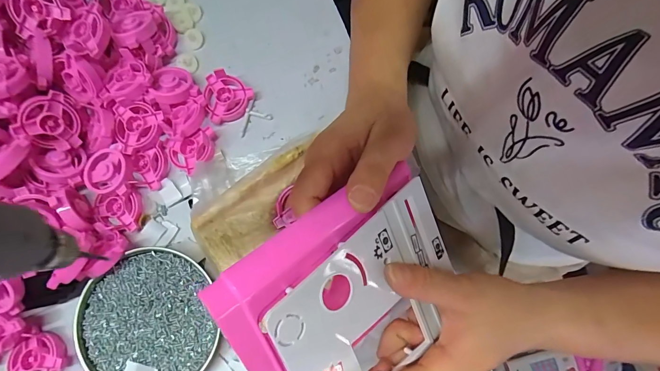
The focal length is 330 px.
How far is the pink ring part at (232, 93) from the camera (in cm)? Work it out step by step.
Opposite edges: (221, 68), (221, 124)
True size: about 6.1 cm
Size in the image = 124 - 68 = 56 px
Distance = focal length * true size / size in the image = 330 * 6.1 / 56 = 35.9 cm
